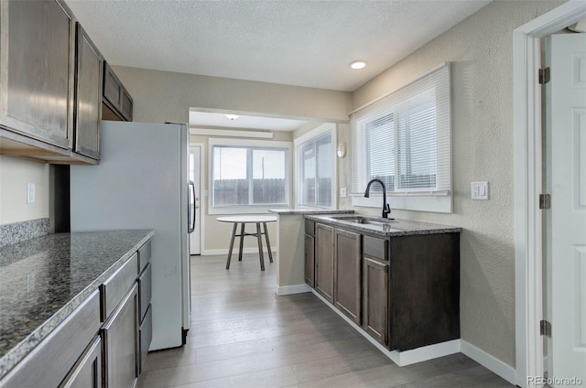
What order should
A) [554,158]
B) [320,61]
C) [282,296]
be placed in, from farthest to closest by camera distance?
[282,296] > [320,61] > [554,158]

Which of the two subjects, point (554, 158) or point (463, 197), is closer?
point (554, 158)

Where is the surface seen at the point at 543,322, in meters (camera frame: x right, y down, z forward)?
(1.47, 0.76, 1.70)

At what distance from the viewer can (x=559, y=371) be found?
5.47 ft

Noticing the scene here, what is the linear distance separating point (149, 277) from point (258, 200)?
3.83m

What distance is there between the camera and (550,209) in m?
1.68

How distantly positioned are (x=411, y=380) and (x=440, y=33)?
8.14 ft

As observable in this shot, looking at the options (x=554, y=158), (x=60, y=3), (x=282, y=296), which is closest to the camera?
(x=60, y=3)

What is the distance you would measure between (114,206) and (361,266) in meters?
1.87

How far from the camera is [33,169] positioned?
5.92ft

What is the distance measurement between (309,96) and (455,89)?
1663mm

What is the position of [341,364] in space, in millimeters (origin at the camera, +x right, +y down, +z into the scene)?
(332, 1157, 1959)

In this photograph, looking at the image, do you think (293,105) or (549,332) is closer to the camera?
(549,332)

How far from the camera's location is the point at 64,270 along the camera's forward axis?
1.05 meters

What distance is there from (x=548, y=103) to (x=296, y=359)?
2.25 metres

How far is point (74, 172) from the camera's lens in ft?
6.55

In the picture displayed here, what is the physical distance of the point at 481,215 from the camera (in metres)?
1.95

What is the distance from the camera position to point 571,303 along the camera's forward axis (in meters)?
1.63

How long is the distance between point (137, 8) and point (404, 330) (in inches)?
110

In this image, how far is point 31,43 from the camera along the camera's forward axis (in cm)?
116

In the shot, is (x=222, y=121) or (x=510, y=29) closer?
(x=510, y=29)

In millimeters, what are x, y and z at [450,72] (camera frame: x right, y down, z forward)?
(1180, -912, 2174)

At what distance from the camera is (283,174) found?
19.5 feet
